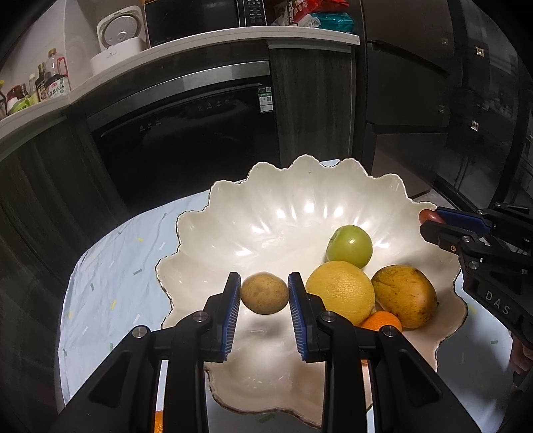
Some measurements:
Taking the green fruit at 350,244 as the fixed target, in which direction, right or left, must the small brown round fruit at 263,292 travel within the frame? right
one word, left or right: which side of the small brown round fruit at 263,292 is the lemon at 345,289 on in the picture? right
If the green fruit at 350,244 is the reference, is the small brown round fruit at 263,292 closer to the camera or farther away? closer
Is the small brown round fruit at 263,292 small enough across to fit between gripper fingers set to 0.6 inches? No
